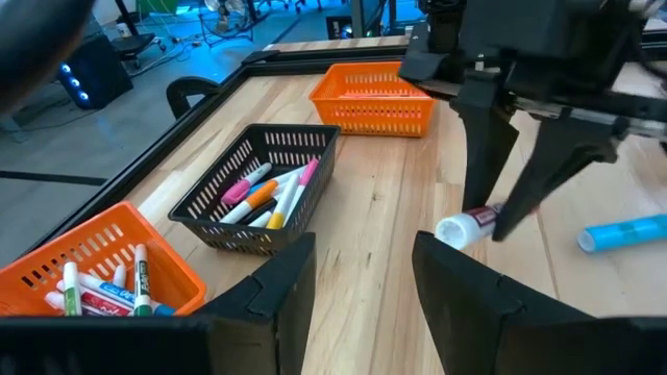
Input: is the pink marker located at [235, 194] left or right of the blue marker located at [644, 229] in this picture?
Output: left
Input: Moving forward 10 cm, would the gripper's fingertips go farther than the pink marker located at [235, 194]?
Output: No
